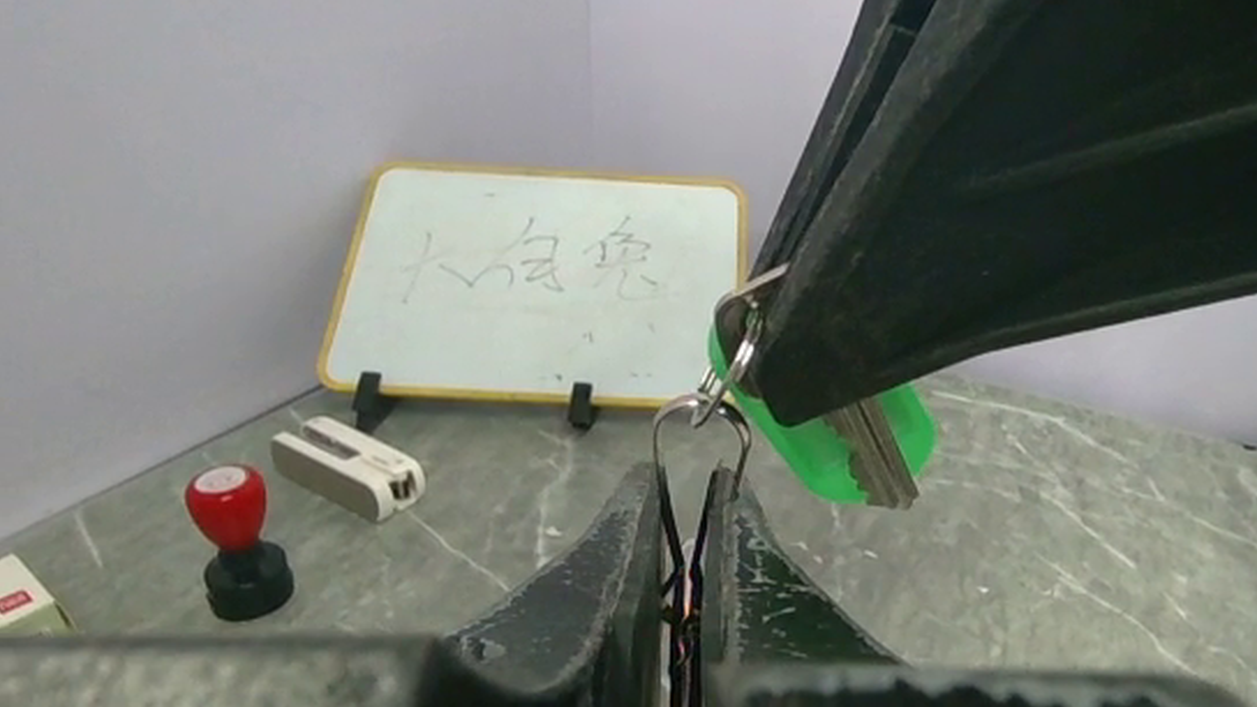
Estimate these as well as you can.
Would a finger opening of 83 mm be too small for the white stapler?

No.

Up or down in the image: which way must the white stapler move to reach the whiteboard located at <495, 285>?

Up.

